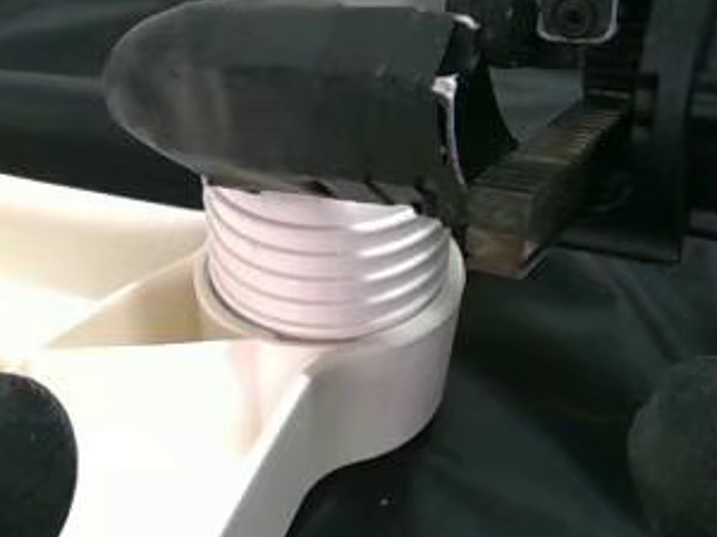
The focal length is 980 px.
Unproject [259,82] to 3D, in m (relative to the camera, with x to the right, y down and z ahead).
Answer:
(-0.015, -0.027, 0.144)

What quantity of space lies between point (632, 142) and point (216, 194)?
82mm

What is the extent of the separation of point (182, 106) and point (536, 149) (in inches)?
2.24

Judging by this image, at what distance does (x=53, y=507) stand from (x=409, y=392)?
0.440ft

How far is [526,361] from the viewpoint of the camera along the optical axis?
269mm

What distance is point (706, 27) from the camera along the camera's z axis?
136 millimetres

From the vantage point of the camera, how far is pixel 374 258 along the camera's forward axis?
0.191 m

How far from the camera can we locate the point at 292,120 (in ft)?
0.470

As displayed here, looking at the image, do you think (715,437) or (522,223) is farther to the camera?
(522,223)

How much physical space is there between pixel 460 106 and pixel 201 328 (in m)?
0.114

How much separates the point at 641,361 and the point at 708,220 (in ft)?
0.431

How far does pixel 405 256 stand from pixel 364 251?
0.034 ft

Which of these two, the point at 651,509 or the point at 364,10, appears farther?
the point at 364,10

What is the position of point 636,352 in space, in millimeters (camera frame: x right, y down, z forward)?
(77, 24, 276)

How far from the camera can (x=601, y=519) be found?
22.8 centimetres

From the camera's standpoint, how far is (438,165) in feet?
0.431

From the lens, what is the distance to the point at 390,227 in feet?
0.611

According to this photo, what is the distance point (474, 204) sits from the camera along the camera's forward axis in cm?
13.3

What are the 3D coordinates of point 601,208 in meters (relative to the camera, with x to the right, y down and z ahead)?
(0.036, -0.009, 0.153)

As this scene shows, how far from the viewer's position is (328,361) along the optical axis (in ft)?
0.664
